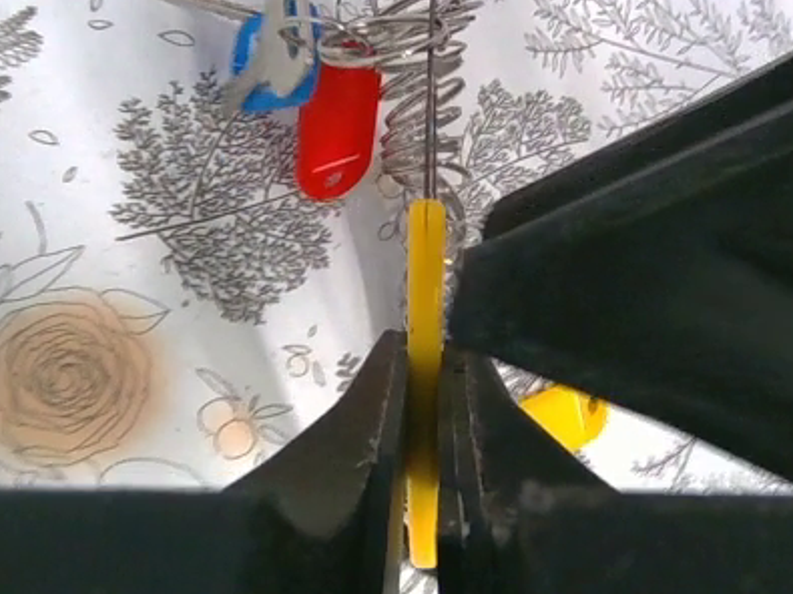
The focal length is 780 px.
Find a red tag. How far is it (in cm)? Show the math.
Location: (338, 121)
Edges: (328, 198), (343, 69)
Size in the image = √((343 − 328)² + (198 − 69)²) = 130 px
Real size ≈ 3.4 cm
Depth = focal length × real size / size in the image = 780 × 3.4 / 130 = 20.4 cm
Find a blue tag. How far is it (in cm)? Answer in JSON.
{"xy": [261, 101], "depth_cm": 19.4}
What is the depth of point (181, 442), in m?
0.193
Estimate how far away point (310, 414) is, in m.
0.212
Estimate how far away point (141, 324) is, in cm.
18.8
